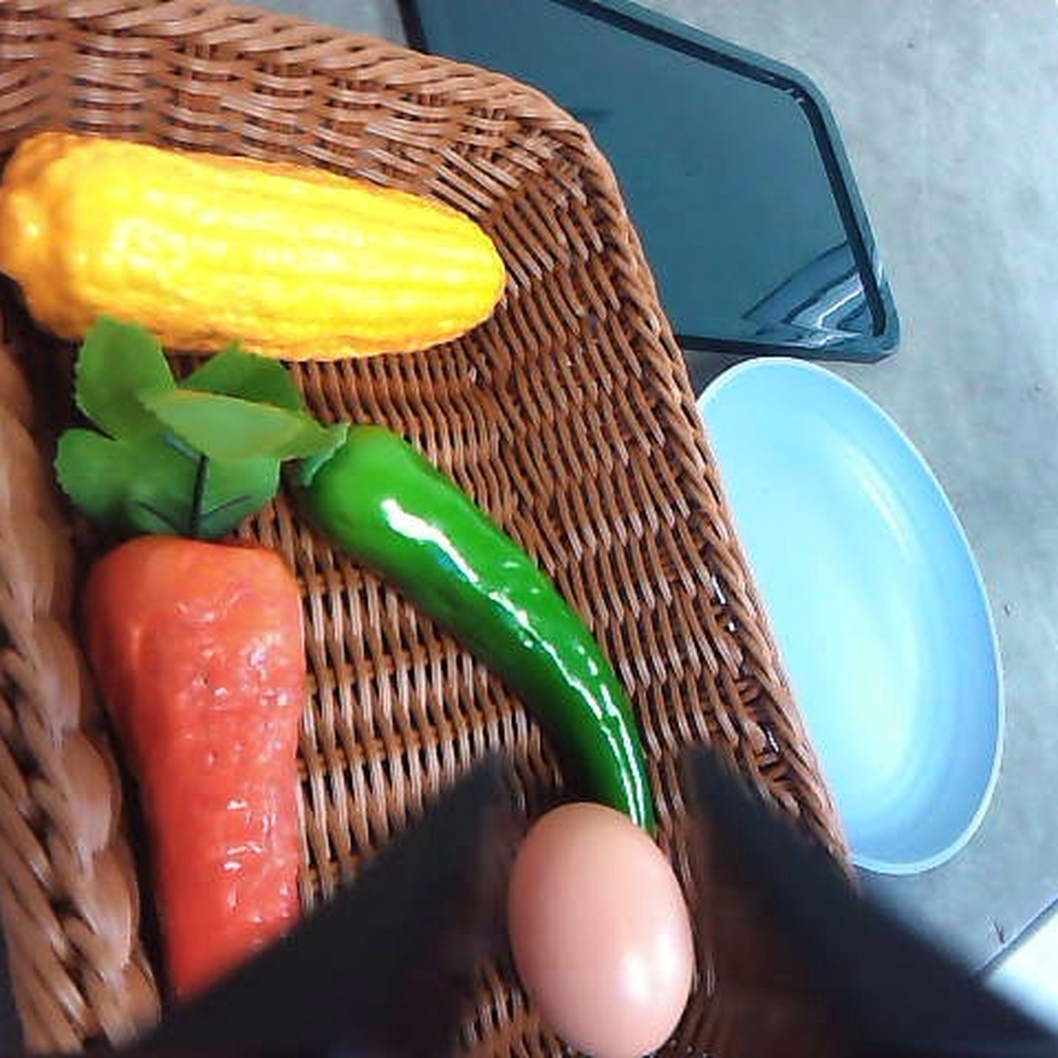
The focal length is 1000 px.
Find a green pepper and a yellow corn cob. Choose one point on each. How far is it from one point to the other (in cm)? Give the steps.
Green pepper: pixel (481, 596), depth ≈ 25.3 cm
Yellow corn cob: pixel (236, 245), depth ≈ 21.8 cm
Gap in the image plane ≈ 9.2 cm
Depth gap = 25.3 − 21.8 = 3.5 cm
Total distance = √(gap in the image plane² + depth gap²) = √(9.2² + 3.5²) = 9.8 cm
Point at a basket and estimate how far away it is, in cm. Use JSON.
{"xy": [646, 444], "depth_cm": 29.4}
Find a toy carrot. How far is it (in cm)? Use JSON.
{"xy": [206, 737], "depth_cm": 19.6}
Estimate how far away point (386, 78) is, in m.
0.260
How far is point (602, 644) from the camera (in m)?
0.296
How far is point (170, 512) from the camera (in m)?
0.210
